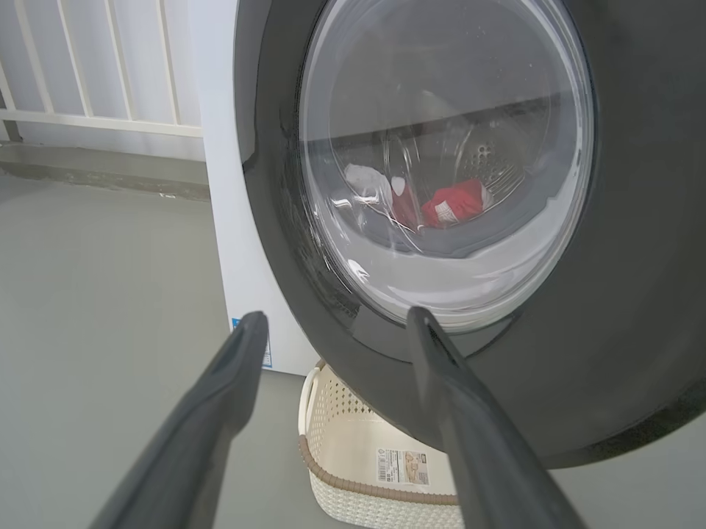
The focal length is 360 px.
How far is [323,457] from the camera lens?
0.537 m

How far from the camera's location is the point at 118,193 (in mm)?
1280

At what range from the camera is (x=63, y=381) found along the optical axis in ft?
1.994

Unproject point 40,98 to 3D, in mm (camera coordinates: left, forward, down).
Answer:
(1047, 1124, -559)

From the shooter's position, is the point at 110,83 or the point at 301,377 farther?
the point at 110,83

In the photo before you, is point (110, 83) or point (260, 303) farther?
point (110, 83)

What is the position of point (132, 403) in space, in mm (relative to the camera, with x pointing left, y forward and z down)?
(367, 586, 233)

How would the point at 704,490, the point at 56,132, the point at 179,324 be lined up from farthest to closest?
1. the point at 56,132
2. the point at 179,324
3. the point at 704,490

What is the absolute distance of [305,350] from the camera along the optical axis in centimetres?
60.5

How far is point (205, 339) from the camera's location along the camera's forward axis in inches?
28.51

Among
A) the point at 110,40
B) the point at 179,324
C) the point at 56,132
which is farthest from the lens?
the point at 56,132

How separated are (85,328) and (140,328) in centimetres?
11.1

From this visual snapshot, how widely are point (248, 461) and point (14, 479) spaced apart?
0.320 metres

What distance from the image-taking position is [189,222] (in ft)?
3.689

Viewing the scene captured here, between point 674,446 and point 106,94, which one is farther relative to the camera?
point 106,94

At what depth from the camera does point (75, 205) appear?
1187 millimetres

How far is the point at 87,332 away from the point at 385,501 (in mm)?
674

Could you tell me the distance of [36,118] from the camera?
3.810ft

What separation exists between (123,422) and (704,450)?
96.0 centimetres

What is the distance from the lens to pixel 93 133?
1262 mm

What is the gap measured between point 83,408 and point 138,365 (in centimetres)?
10.6

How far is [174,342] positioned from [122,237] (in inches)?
20.41

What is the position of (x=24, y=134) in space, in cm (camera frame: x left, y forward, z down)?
(125.5, 128.3, -49.6)
